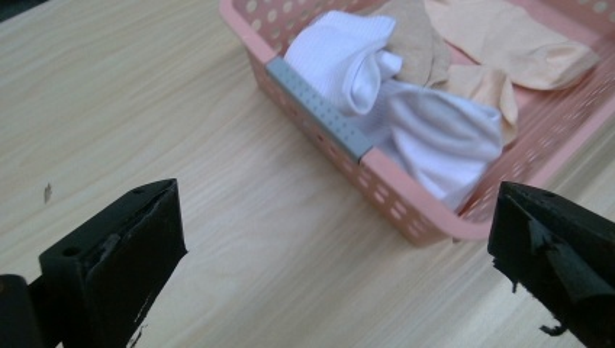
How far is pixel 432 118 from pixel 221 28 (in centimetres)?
23.0

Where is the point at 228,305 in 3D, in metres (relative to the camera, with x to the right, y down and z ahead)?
(-0.052, 0.087, 0.207)

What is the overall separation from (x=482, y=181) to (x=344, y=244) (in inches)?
4.36

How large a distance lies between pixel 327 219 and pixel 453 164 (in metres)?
0.09

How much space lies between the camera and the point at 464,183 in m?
0.20

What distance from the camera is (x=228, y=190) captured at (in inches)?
9.45

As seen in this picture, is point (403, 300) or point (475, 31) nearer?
point (403, 300)

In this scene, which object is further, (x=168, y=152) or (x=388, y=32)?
(x=168, y=152)

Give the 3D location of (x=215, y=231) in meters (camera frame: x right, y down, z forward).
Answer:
(-0.067, 0.041, 0.227)

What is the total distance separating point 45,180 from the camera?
0.818ft

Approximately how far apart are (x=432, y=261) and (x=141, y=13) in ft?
1.18

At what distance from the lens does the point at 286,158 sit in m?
0.25

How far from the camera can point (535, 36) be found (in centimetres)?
28.5

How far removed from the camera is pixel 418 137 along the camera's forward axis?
204 millimetres

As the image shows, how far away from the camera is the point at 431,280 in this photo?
0.21 meters

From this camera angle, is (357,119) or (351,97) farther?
(357,119)

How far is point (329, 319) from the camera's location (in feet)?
0.66

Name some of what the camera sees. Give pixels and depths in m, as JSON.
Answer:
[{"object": "peach socks", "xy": [508, 41], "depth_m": 0.283}, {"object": "white sock", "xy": [428, 131], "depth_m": 0.198}]
